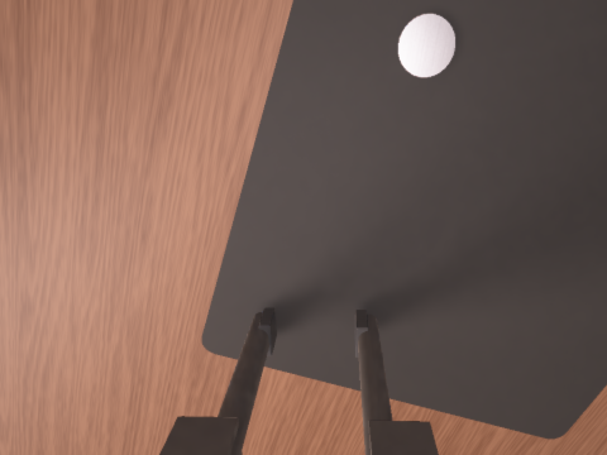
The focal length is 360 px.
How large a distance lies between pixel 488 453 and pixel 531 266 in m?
0.13

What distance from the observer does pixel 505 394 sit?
0.19m

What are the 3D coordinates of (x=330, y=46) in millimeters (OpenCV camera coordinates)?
(11, -68, 134)

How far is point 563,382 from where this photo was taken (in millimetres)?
188

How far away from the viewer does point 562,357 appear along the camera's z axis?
0.18 m

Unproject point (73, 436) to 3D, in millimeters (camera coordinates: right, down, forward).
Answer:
(-131, 121, 222)

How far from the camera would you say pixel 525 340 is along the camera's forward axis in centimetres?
17.9

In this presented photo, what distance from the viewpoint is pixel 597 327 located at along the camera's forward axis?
0.17 meters

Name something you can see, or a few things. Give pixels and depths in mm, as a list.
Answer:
- coin [426, 46]: 129 mm

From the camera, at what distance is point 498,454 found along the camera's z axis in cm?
21.2

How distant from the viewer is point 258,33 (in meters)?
0.13

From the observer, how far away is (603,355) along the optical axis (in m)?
0.18
